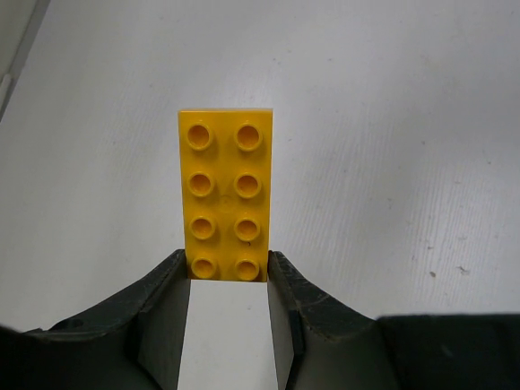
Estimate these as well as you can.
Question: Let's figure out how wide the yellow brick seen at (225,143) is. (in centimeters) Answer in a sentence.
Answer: For the yellow brick seen at (225,143), the width is 3.1 centimetres.

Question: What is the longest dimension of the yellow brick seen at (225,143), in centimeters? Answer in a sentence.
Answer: Taking its longest dimension, the yellow brick seen at (225,143) measures about 6.3 centimetres.

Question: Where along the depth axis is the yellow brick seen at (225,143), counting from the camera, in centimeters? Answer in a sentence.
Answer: The distance between the lens and the yellow brick seen at (225,143) is 12.0 centimetres.

